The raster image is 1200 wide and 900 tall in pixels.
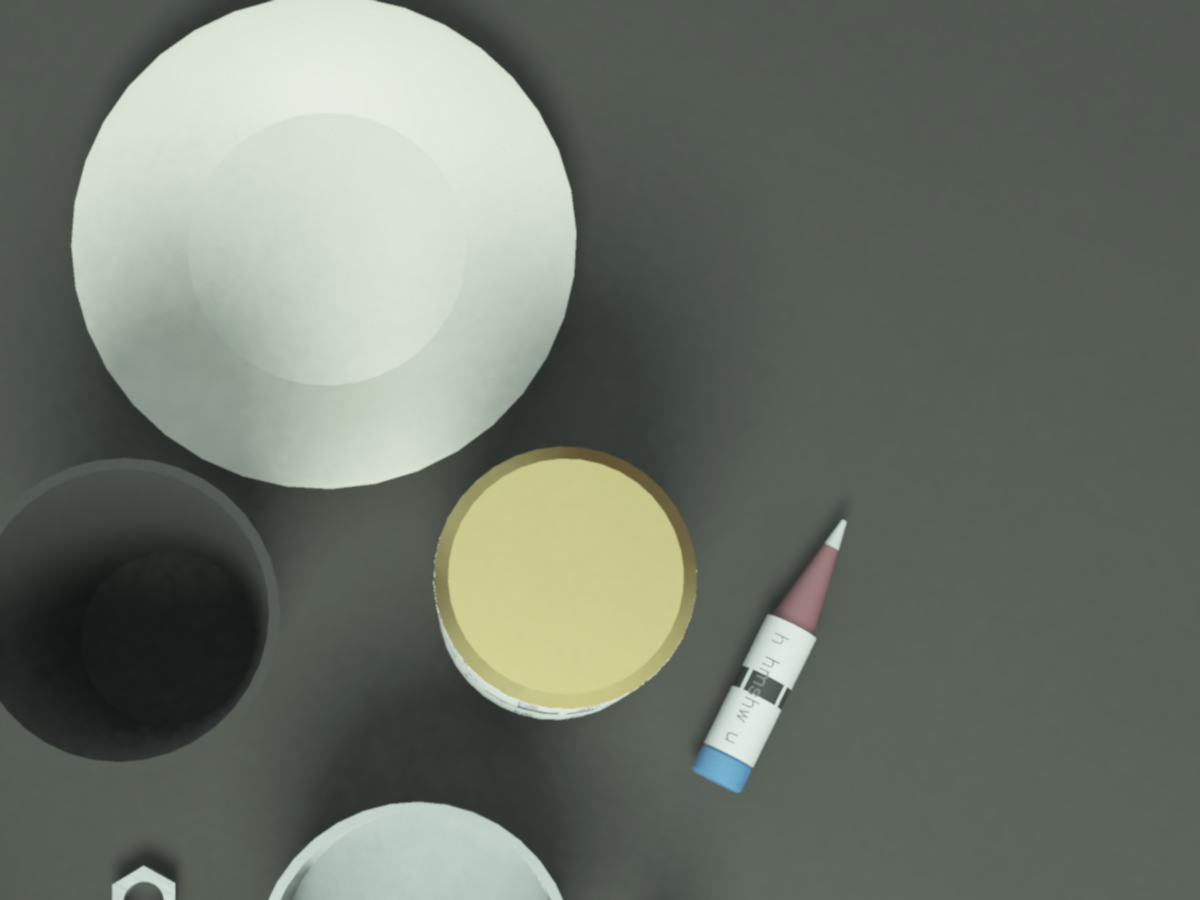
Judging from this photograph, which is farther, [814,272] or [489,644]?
[814,272]

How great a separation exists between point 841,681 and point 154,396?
0.237 m

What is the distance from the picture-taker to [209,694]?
2.713ft

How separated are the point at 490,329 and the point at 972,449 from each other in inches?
6.38

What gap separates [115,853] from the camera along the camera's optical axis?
0.823m

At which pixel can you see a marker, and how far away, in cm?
(767, 675), 82.3 cm

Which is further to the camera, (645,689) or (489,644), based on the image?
(645,689)

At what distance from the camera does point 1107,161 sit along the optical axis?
0.868 metres

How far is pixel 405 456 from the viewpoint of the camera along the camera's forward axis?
827 mm

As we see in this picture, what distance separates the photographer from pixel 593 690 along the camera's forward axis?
72.7 centimetres

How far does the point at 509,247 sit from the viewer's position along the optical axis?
84.4 centimetres

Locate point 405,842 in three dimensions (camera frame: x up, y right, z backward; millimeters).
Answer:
(-124, -61, -824)

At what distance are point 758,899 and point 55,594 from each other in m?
0.240

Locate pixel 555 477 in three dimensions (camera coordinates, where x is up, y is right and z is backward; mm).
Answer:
(-8, -13, -735)

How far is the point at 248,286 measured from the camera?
0.845 metres

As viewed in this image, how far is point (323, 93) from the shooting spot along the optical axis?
33.51 inches

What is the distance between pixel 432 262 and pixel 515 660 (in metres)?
0.173
